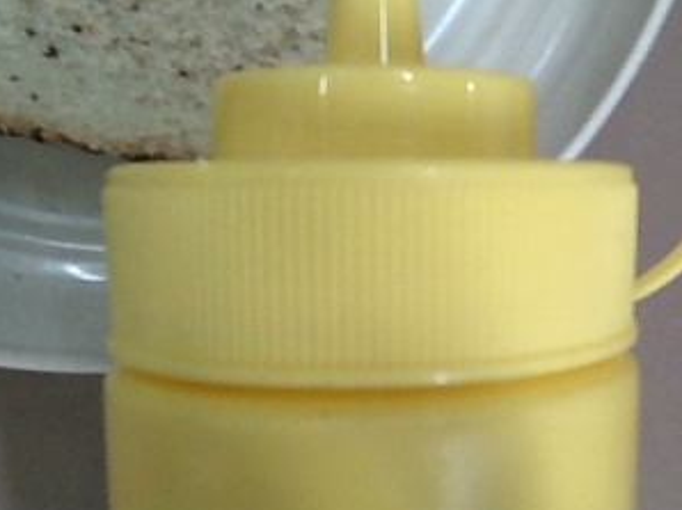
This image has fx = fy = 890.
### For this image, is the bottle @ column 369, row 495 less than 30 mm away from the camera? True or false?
false

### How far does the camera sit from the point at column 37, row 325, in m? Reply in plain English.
The estimated depth of the point at column 37, row 325 from the camera is 0.170 m.

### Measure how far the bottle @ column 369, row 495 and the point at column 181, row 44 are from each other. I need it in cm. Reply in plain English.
The distance from the bottle @ column 369, row 495 to the point at column 181, row 44 is 10.5 cm.

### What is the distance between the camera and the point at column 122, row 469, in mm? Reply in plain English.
The distance from the camera to the point at column 122, row 469 is 89 mm.

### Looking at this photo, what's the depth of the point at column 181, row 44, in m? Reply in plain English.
From the lens, the point at column 181, row 44 is about 0.159 m away.

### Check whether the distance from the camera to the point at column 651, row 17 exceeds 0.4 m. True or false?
false

